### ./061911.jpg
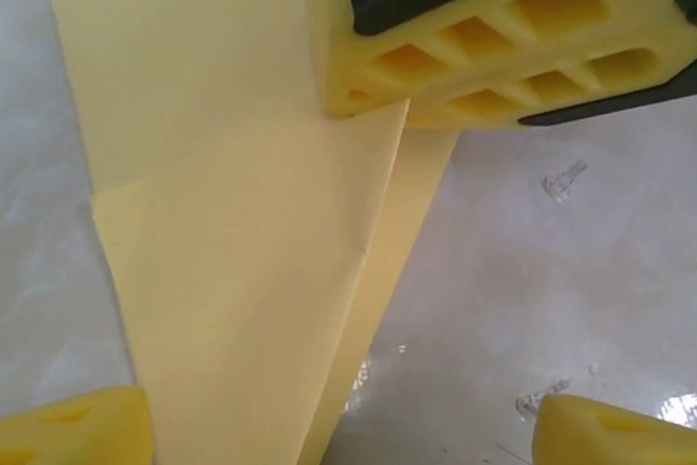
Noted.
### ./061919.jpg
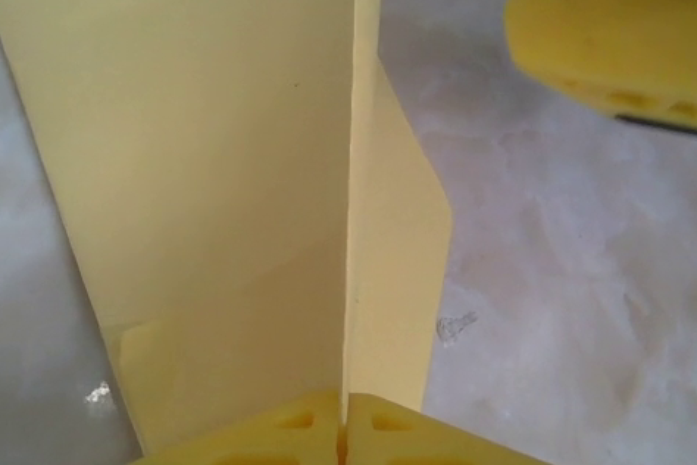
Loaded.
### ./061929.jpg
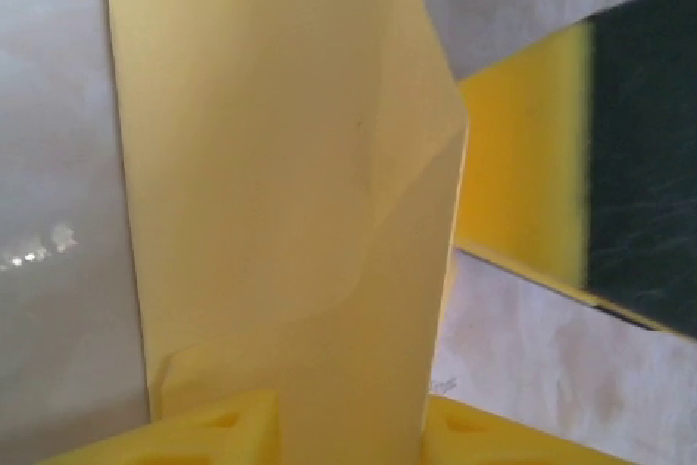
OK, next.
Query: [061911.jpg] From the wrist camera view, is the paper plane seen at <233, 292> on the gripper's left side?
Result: yes
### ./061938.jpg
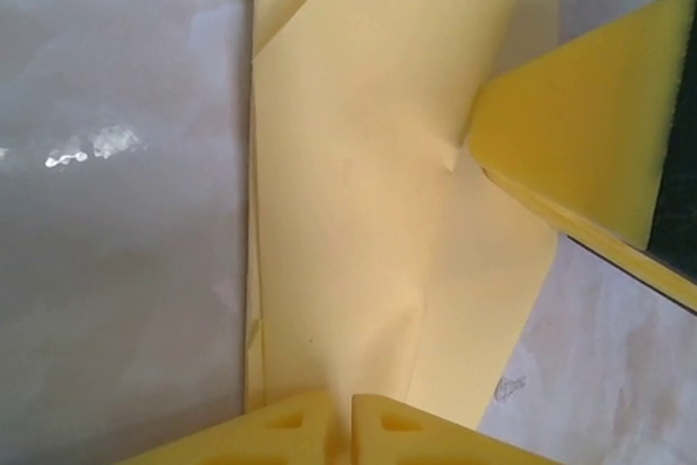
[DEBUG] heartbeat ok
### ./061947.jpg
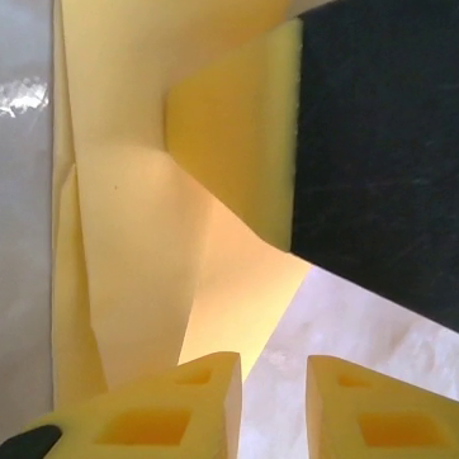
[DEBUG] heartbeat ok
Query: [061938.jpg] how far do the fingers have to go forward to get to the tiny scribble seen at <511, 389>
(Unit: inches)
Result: ~1.5 inches
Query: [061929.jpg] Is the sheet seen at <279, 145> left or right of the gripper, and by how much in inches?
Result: left 0.6 inches
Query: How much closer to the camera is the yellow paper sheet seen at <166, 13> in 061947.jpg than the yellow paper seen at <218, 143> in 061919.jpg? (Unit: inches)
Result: 1.2 inches
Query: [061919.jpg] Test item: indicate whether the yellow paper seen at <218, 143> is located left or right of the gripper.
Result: left
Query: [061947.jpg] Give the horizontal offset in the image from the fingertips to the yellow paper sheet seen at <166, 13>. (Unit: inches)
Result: left 0.9 inches
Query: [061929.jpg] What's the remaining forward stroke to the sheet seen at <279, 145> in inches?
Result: ~1.8 inches
